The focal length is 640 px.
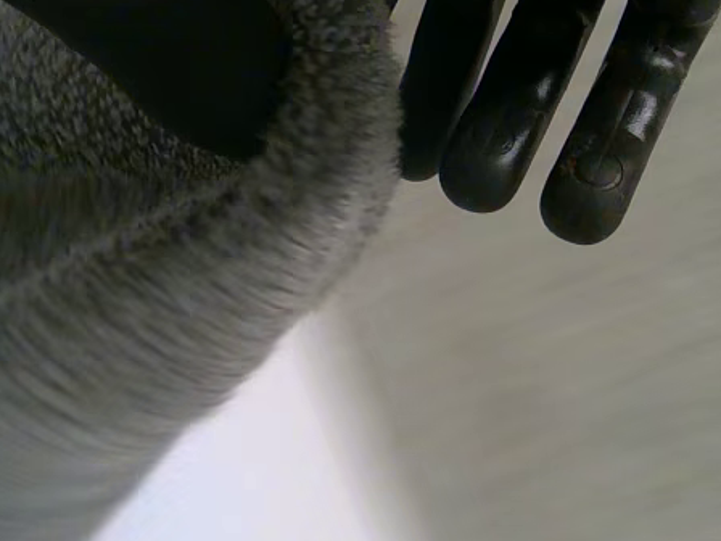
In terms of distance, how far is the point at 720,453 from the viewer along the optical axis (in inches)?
20.60

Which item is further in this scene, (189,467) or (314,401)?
(314,401)

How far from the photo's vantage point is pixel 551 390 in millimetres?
573

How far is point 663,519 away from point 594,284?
0.688ft

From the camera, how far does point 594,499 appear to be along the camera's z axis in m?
0.568

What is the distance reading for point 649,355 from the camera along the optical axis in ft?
1.764

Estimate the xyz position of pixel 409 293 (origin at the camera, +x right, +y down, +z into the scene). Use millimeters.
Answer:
(48, 22, 614)

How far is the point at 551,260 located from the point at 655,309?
0.317ft

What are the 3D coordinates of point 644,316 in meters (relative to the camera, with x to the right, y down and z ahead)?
(0.244, 0.039, 0.536)

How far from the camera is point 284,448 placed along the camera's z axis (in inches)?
22.55

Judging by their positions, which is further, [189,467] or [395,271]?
[395,271]

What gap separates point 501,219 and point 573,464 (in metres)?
0.229

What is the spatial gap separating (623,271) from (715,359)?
0.336 feet

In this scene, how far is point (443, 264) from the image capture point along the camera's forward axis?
0.599m

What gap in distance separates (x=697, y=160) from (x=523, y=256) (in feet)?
0.544

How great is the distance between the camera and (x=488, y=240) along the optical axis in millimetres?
581

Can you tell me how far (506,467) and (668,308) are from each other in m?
0.207

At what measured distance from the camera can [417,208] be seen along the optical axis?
60.3 cm

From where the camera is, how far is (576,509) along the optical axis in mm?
574

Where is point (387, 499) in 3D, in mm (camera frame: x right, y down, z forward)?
(27, 227, 644)
